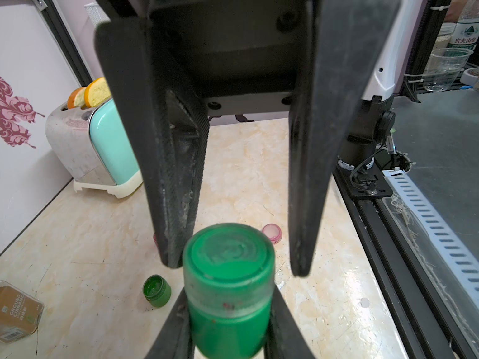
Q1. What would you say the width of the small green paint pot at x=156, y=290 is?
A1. roughly 4.4 centimetres

